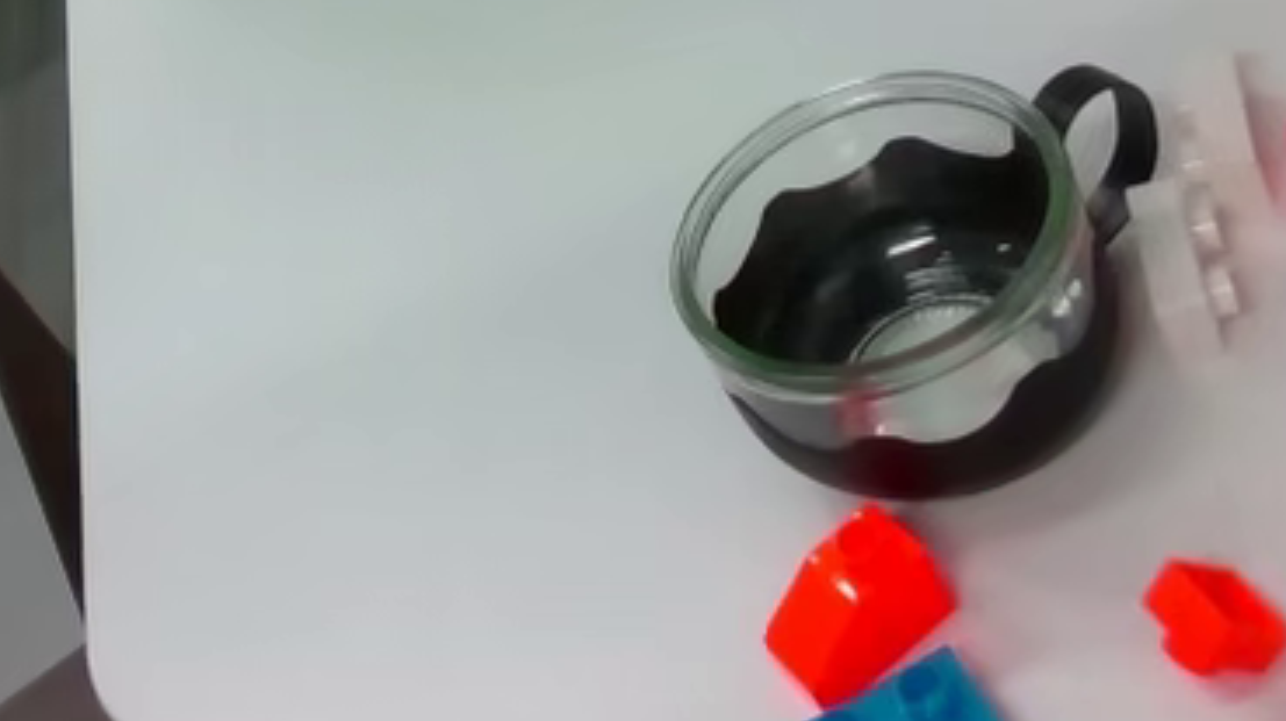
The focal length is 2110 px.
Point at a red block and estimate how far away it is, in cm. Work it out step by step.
Pixel: (866, 597)
Endpoints: (786, 668), (921, 547)
Apparent size = √((921 - 786)² + (668 - 547)²) = 181 px
Actual size ≈ 3.3 cm
Distance = focal length × actual size / apparent size = 2110 × 3.3 / 181 = 38.5 cm
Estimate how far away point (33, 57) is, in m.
2.17
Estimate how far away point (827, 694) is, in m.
0.37
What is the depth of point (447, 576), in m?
0.44
